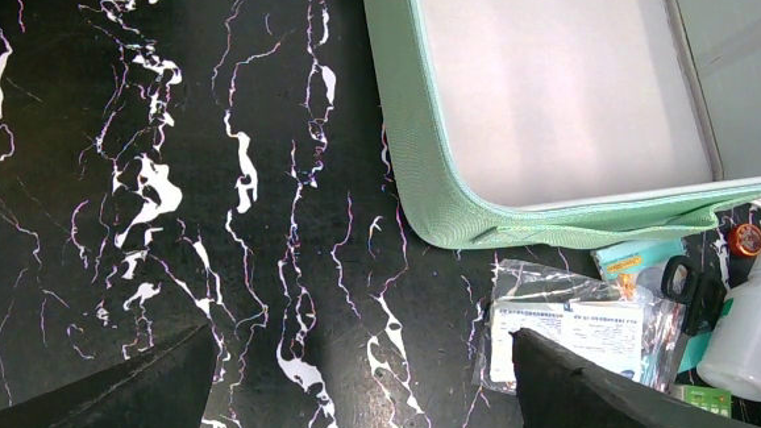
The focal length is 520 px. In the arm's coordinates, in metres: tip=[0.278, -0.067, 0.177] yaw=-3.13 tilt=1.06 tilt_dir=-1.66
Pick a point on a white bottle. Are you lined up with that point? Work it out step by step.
White bottle: pixel (743, 361)
Going straight down, the gripper lands at: (311, 353)
Gap right in the picture ≈ 0.267 m
Gap up in the picture ≈ -0.002 m
Picture right, in the arm's axes = (cos(yaw), sin(yaw)) = (cos(-3.13), sin(-3.13)) = (-1.000, -0.012)
Picture up, in the arm's axes = (-sin(yaw), cos(yaw)) = (0.012, -1.000)
Move = gap right · picture right + gap up · picture up = 0.267 · (-1.000, -0.012) + (-0.002) · (0.012, -1.000) = (-0.267, -0.001) m
Goal = tip + move = (0.278, -0.067) + (-0.267, -0.001) = (0.011, -0.068) m
Length of the move = √((-0.267)² + (-0.001)²) = 0.267 m
Lined up (within 0.02 m)? 0.267 ≥ 0.02, so no
